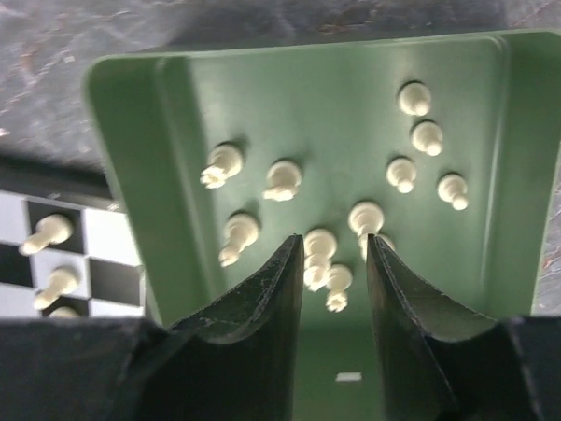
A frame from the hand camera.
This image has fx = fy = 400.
If you want to line up with the green tray at 296,101, is it a left or a right move?
Answer:
left
What left-right shift would put the TCP in line with the cream-white pawn at 54,227? (Unit: cm)
Answer:
left: 15.2 centimetres
Would a 5.4 centimetres advance of the TCP along its approach vector fall short of the green tray at 296,101?
Answer:
yes
How far is it, along the gripper's heading, from the fingertips to the cream-white pawn at 54,227? (Unit: cm)
Answer:
about 4.5 centimetres
